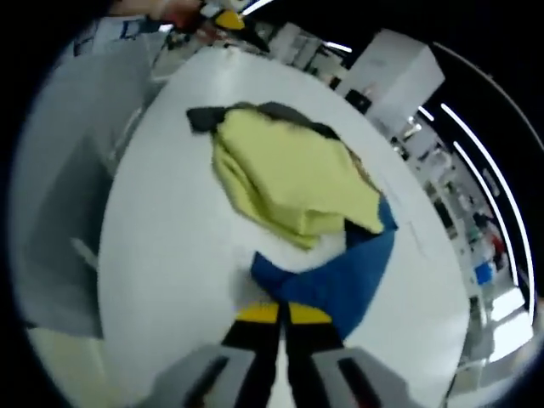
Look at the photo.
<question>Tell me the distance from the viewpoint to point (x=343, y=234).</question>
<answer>233mm, roughly.</answer>
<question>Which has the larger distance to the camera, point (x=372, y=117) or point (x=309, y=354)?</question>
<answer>I think point (x=372, y=117).</answer>
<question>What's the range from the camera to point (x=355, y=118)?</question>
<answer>Depth: 802mm.</answer>
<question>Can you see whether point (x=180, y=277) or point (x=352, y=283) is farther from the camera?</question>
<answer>Looks like point (x=352, y=283).</answer>
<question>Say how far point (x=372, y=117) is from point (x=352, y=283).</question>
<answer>Around 2978mm, point to point.</answer>
